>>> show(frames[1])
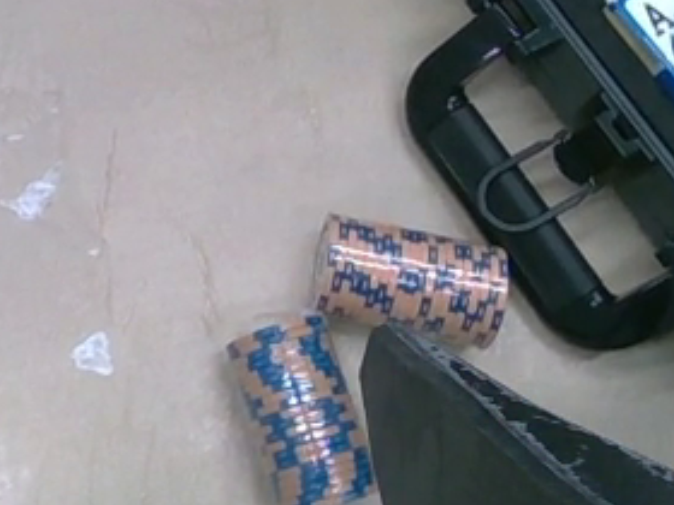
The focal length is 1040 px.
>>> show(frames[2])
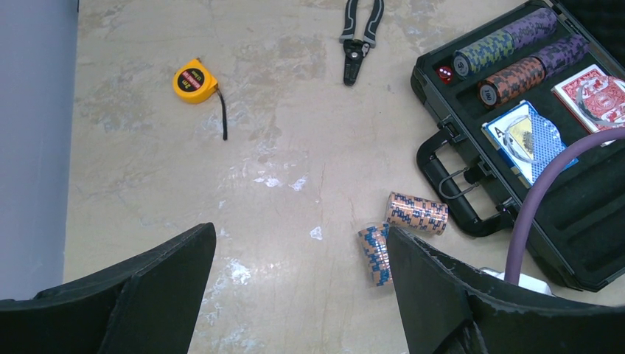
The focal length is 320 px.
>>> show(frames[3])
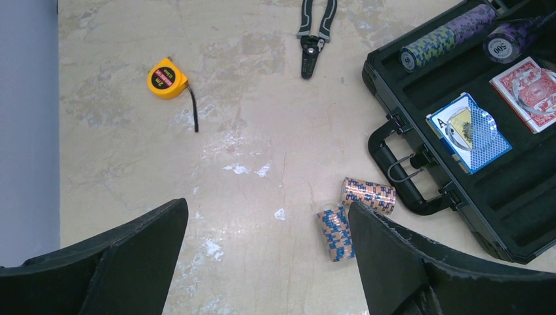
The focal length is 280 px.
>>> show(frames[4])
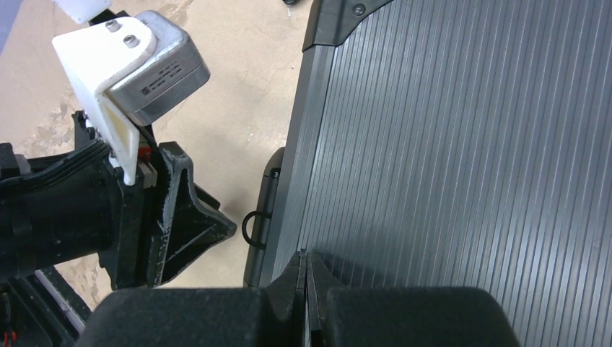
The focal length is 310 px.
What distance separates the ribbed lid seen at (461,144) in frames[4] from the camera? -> approximately 13.3 centimetres
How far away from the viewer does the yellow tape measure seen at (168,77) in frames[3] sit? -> approximately 45.3 centimetres
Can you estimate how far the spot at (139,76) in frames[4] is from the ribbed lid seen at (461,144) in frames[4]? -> approximately 13.6 centimetres
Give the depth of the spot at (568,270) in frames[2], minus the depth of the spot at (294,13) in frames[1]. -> -12.1 centimetres
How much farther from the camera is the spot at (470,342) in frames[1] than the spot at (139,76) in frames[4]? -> 28.9 centimetres
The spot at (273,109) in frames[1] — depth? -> approximately 44.8 centimetres
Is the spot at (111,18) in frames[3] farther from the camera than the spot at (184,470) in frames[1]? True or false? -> true
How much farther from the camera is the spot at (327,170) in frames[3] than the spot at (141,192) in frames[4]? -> 27.1 centimetres
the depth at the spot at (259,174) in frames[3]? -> approximately 43.2 centimetres
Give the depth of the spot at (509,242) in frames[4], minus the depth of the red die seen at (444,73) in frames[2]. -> -29.2 centimetres
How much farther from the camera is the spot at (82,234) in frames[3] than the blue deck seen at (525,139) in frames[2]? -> 6.2 centimetres
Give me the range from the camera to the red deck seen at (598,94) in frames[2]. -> approximately 37.9 centimetres
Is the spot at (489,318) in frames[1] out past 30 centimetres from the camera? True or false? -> true
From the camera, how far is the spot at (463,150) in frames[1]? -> approximately 43.6 centimetres
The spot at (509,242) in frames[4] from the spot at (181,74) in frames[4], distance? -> approximately 15.4 centimetres
